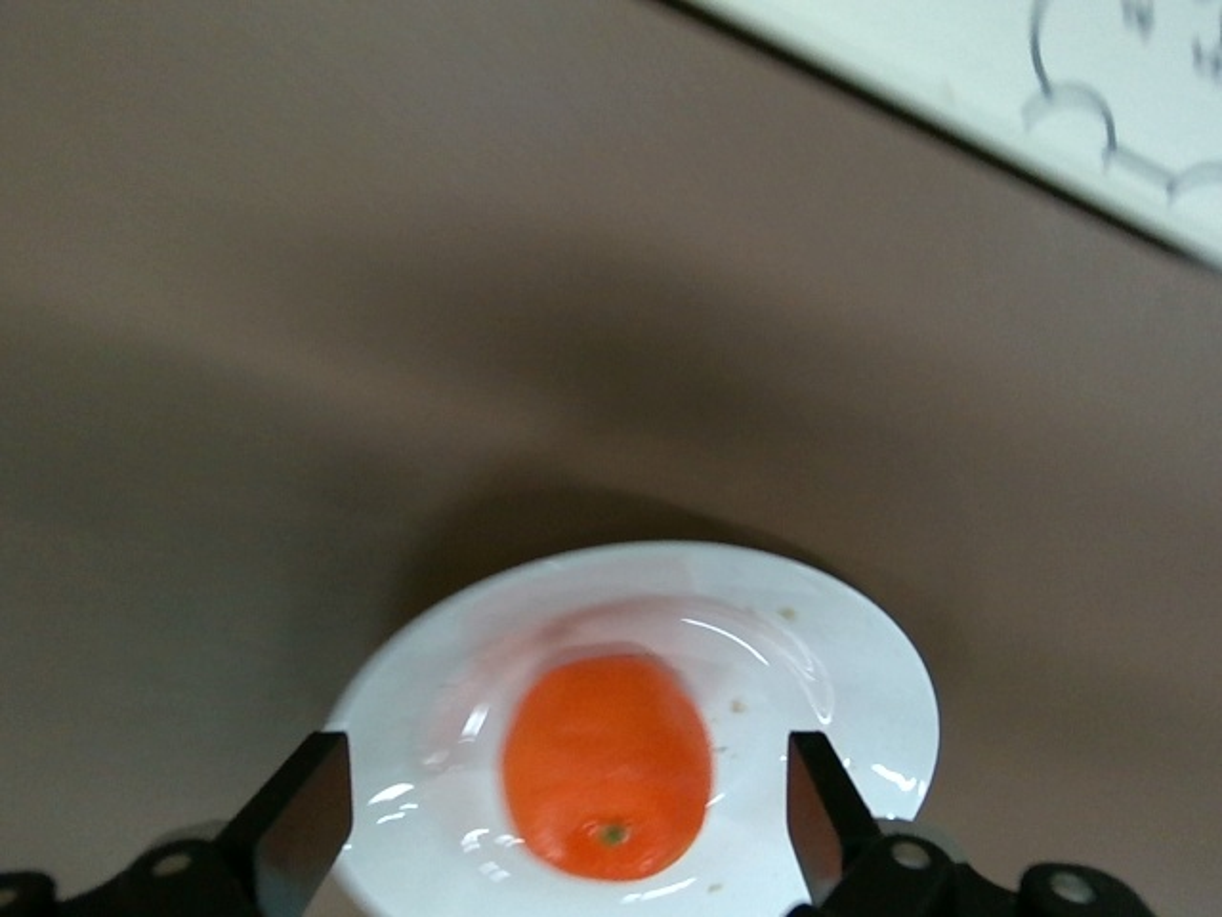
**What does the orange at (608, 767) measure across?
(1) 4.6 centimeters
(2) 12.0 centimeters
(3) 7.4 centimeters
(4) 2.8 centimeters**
3

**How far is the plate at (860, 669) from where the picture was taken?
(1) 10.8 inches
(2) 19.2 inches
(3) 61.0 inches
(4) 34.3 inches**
1

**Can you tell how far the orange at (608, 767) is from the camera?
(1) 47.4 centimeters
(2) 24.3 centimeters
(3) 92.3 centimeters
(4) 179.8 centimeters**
2

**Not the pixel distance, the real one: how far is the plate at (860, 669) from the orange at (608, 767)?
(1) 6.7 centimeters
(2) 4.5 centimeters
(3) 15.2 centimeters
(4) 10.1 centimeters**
4

